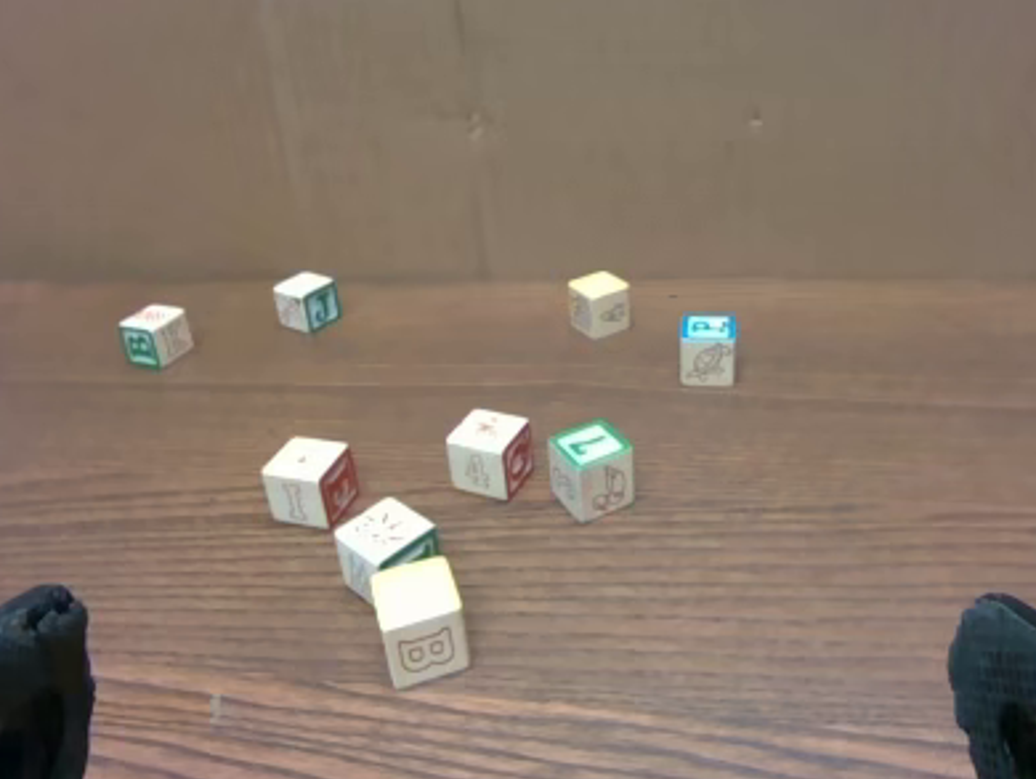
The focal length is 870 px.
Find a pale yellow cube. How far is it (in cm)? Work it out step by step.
Position in the image: (418, 599)
Opposite edges: (408, 565), (435, 679)
Size in pixels = √((435 − 408)² + (679 − 565)²) = 117 px
Physical size ≈ 4.2 cm
Depth = focal length × physical size / size in pixels = 870 × 4.2 / 117 = 31.2 cm
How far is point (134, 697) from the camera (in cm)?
31.9
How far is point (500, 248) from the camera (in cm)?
64.1
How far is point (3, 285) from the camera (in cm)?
72.5
